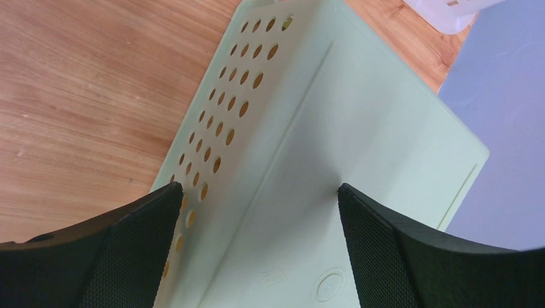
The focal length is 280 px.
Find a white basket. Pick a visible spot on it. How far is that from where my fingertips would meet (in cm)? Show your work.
Where the fingertips would meet: at (258, 188), depth ≈ 14.9 cm
White basket: at (341, 121), depth ≈ 13.0 cm
Forward = object depth − fingertip depth = 13.0 − 14.9 = -1.9 cm
Right of the fingertips ≈ 4.0 cm
Down from the fingertips ≈ -3.4 cm
Distance = √(forward² + right² + down²) = √((-1.9)² + 4.0² + (-3.4)²) = 5.6 cm
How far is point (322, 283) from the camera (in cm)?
15.5
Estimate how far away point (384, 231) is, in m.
0.089
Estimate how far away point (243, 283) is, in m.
0.129
